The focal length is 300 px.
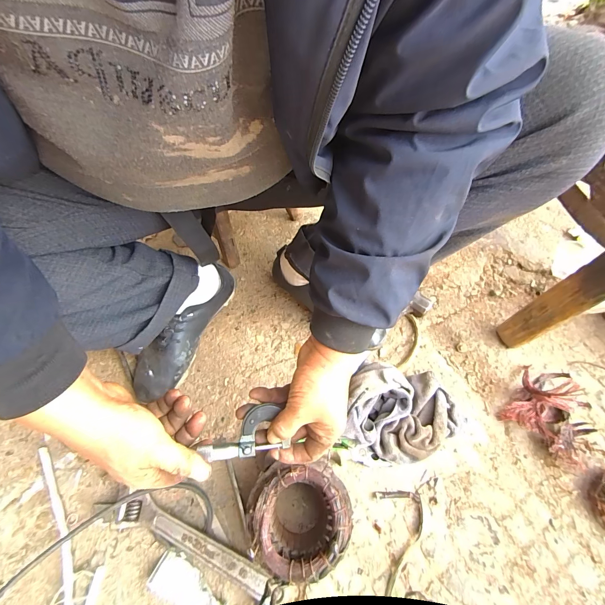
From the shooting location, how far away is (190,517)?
42.8 centimetres

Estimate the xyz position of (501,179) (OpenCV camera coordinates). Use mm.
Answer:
(184, -113, 274)

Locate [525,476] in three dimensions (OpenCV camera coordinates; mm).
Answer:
(356, 278, 476)

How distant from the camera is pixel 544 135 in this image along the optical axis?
24.0 centimetres

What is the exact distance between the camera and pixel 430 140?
217mm

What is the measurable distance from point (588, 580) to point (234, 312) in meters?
0.671

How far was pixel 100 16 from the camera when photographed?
14.6 centimetres

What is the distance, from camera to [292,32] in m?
0.131

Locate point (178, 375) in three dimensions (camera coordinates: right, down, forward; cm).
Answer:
(-20.3, 12.1, 49.0)

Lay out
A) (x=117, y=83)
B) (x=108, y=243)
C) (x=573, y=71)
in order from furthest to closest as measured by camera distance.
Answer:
1. (x=108, y=243)
2. (x=573, y=71)
3. (x=117, y=83)

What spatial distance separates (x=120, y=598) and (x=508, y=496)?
22.22 inches

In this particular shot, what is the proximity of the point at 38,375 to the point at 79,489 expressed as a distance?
0.323 m

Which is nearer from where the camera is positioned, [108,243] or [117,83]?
[117,83]

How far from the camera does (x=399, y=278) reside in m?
0.265

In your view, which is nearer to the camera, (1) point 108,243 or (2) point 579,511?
(1) point 108,243

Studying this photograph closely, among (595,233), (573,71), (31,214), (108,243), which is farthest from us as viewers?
(595,233)

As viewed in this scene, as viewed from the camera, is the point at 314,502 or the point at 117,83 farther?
the point at 314,502

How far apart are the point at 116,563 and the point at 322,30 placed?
0.597 m

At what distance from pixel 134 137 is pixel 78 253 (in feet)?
0.725

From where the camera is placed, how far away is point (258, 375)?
534mm

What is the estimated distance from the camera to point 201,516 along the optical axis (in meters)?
0.429

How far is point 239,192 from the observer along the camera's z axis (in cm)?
29.2

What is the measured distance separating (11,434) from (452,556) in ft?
2.239
